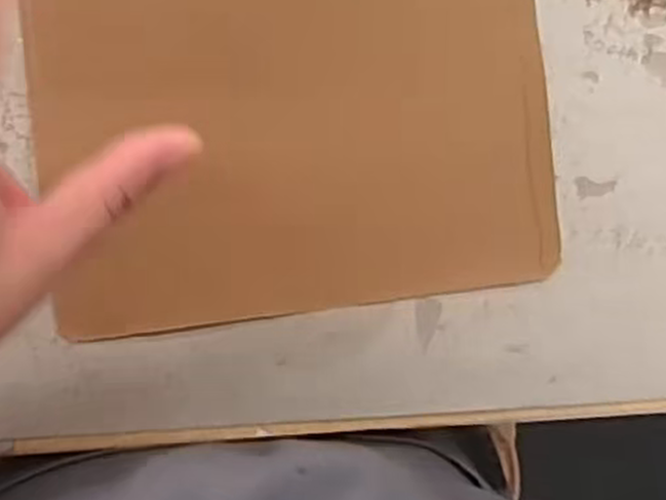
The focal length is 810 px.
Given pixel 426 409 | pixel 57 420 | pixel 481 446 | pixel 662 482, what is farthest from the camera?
pixel 662 482

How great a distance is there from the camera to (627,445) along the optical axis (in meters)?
0.69

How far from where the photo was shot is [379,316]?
1.252ft

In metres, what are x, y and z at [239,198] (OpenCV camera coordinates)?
(-0.043, -0.023, 0.365)

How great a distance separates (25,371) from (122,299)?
53mm

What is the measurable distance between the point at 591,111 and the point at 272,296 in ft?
0.58

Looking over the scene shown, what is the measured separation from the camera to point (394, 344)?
1.266 ft

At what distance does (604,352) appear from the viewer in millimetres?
415

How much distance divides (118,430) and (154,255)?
8.1 centimetres

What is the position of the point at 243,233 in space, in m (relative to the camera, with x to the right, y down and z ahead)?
(-0.041, -0.008, 0.367)

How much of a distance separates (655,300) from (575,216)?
2.33 inches

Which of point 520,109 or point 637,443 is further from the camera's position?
point 637,443

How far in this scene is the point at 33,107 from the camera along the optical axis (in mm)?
339

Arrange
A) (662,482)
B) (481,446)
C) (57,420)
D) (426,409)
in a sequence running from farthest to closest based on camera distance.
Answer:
1. (662,482)
2. (481,446)
3. (426,409)
4. (57,420)

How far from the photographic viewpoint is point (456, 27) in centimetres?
38.1

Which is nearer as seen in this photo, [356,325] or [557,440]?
[356,325]

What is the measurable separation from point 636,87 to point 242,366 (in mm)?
231

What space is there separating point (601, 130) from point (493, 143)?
56 mm

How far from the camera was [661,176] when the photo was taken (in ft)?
1.36

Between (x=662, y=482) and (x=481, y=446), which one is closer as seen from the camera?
(x=481, y=446)

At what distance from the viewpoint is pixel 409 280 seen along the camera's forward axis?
0.38 metres

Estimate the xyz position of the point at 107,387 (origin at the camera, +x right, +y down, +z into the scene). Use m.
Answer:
(-0.101, 0.062, 0.357)

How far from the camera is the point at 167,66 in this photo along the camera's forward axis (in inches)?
13.89
